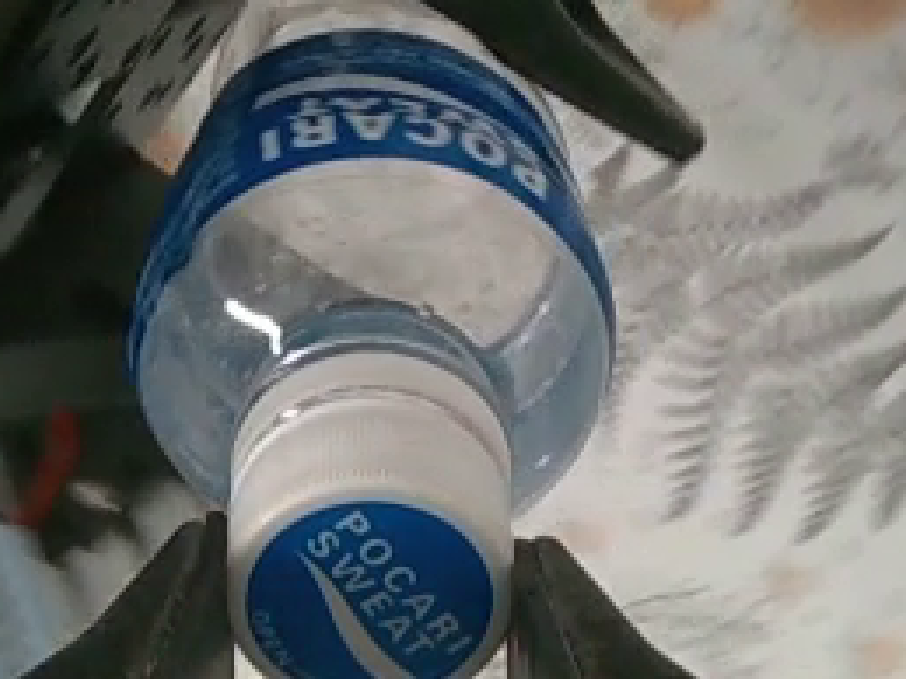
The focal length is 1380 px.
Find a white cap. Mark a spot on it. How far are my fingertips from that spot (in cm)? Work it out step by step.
Where the fingertips would meet: pixel (379, 557), depth ≈ 14.9 cm
White cap: pixel (369, 509), depth ≈ 12.9 cm
Ahead = object depth − fingertip depth = 12.9 − 14.9 = -2.0 cm
Right of the fingertips ≈ -0.1 cm
Down from the fingertips ≈ -0.7 cm
Straight-line distance = √(ahead² + right² + down²) = √((-2.0)² + (-0.1)² + (-0.7)²) = 2.1 cm
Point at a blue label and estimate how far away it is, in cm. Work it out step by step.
Pixel: (369, 596)
Edge pixels: (261, 557), (485, 647)
Size in pixels = √((485 − 261)² + (647 − 557)²) = 241 px
True size ≈ 2.4 cm
Depth = focal length × true size / size in pixels = 1380 × 2.4 / 241 = 13.7 cm
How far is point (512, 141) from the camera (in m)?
0.173
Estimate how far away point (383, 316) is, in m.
0.157
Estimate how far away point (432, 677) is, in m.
0.137
